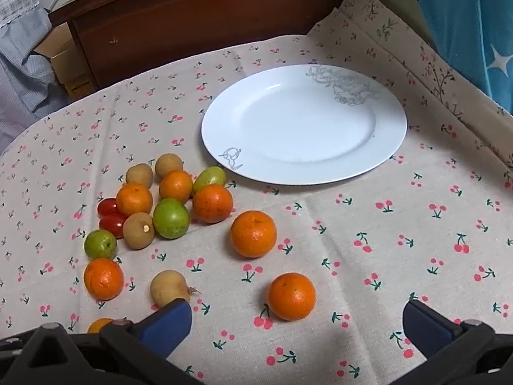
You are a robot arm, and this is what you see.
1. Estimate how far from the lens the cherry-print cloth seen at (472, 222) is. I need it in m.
roughly 0.235 meters
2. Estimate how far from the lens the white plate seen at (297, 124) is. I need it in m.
roughly 0.316 meters
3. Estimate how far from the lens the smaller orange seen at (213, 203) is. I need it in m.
roughly 0.236 meters
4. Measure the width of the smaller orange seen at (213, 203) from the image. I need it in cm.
roughly 3.2 centimeters
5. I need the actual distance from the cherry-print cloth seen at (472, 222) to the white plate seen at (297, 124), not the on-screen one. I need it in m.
roughly 0.190 meters
